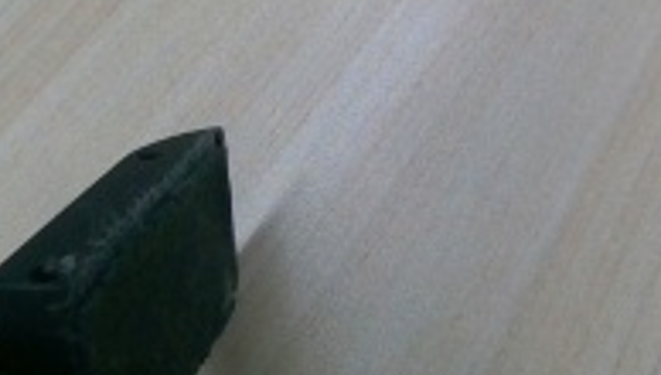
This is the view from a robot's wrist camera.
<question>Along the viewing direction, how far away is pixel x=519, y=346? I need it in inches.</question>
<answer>3.9</answer>
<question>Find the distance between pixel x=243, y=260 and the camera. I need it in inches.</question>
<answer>4.3</answer>
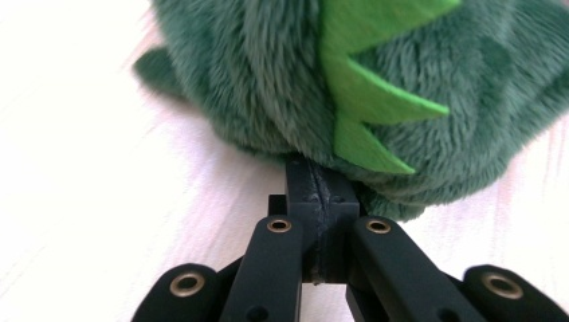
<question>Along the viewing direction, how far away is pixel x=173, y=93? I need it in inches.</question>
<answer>5.3</answer>
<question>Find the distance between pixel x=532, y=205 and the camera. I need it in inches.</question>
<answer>5.2</answer>
